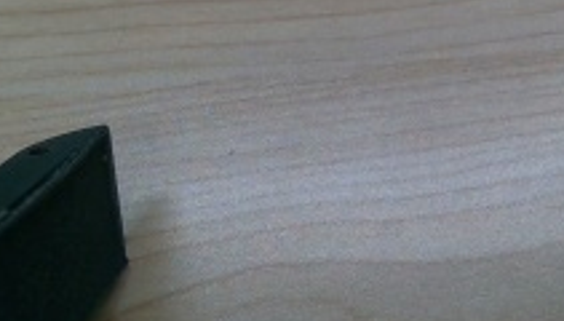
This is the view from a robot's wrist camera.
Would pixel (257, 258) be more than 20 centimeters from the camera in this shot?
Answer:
Nope.
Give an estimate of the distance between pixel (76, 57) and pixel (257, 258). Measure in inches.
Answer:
2.2 inches.
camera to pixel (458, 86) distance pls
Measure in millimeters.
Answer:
107 millimeters.
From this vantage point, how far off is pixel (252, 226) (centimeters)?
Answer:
10.2 centimeters.
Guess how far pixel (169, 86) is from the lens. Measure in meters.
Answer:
0.114 meters.
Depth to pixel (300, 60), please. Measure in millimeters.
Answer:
113 millimeters.
